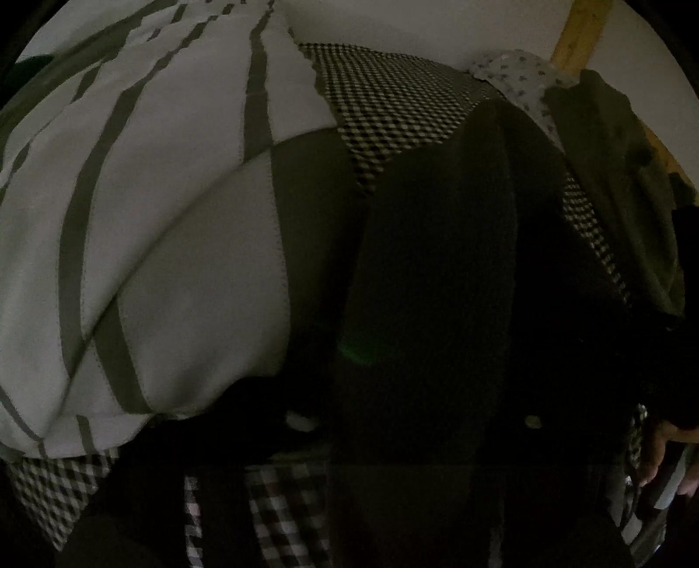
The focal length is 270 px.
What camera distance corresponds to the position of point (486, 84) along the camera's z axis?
1.434 ft

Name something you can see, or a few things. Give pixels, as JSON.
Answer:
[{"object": "wooden post", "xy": [581, 31]}, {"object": "spotted pillow", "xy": [519, 83]}]

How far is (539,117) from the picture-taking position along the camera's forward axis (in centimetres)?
34.7
